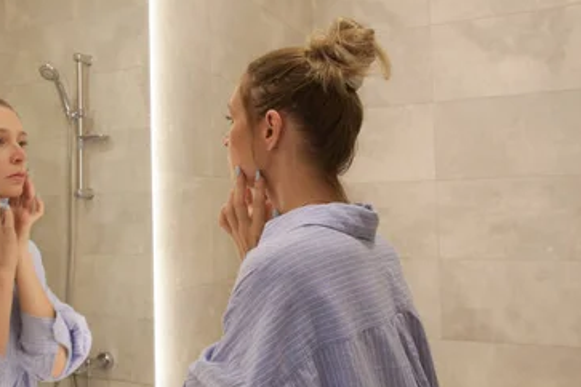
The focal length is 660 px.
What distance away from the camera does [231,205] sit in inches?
44.7

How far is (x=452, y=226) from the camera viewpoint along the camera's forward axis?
2.25m

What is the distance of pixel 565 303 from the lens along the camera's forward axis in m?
2.12

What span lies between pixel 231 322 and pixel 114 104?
0.66 metres

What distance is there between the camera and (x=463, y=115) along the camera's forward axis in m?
2.23

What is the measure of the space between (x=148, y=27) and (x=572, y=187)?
1396mm

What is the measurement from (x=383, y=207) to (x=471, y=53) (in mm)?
590

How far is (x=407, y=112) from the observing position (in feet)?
7.56

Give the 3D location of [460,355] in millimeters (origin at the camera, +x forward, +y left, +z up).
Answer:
(2232, -552, -532)

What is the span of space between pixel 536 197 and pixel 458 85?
439mm

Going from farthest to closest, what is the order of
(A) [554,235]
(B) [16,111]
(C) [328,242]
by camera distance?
(A) [554,235] > (B) [16,111] > (C) [328,242]

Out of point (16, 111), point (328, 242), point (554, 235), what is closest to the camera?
point (328, 242)

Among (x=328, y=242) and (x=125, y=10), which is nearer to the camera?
(x=328, y=242)

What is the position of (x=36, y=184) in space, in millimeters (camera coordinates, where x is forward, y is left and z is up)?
(1114, 443, 15)

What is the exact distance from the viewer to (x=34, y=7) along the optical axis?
3.76ft

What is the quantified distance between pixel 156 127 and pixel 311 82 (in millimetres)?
586

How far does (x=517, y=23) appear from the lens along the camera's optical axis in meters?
2.18

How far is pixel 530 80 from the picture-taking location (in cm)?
216

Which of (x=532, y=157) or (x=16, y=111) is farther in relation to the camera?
(x=532, y=157)

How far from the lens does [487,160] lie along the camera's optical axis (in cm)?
220

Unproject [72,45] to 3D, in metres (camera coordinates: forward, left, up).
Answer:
(1.24, 0.42, 0.29)

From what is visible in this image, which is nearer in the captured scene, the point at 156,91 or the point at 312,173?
the point at 312,173

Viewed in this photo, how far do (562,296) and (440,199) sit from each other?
1.54ft
